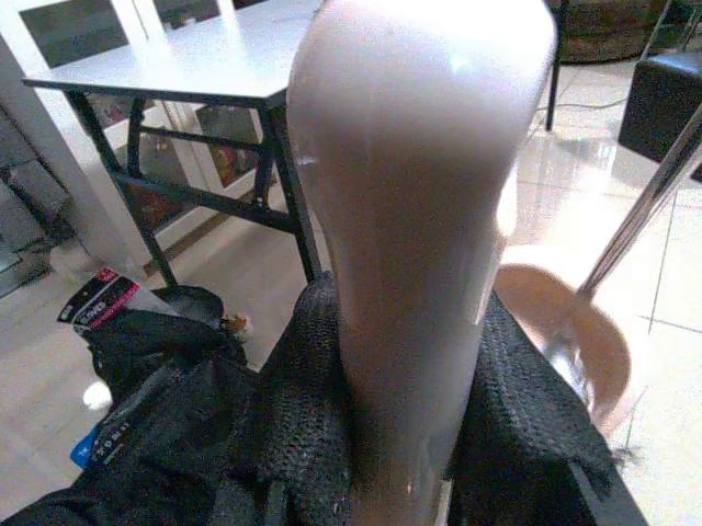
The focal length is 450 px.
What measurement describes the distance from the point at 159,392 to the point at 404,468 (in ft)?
2.702

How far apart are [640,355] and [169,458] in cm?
65.9

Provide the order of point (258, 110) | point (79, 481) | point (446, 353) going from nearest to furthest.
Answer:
point (446, 353)
point (258, 110)
point (79, 481)

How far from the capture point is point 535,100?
0.215ft

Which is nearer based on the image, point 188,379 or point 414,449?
point 414,449

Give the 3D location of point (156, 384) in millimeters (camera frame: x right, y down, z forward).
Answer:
(-350, 212, 784)

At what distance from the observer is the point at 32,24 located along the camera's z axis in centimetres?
108.0

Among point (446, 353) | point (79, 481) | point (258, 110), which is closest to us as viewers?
point (446, 353)

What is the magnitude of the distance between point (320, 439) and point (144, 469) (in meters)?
0.787

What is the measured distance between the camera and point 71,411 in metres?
1.062

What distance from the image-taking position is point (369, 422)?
0.064 meters

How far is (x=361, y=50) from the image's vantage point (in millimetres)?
60

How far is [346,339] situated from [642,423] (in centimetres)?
98.2

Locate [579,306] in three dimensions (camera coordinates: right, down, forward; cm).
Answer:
(27.3, 5.2, 54.3)

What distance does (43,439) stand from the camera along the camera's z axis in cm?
100.9

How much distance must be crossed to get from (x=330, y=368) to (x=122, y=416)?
2.690 ft

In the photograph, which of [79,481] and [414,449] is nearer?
[414,449]

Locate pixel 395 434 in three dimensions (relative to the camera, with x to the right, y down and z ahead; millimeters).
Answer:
(6, 24, 63)

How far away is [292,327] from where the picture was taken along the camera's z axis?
0.236 ft

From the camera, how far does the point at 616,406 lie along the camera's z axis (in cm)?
47.6

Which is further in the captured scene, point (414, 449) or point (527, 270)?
point (527, 270)

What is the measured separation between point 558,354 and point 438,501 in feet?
1.792

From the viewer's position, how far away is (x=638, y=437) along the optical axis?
0.813m
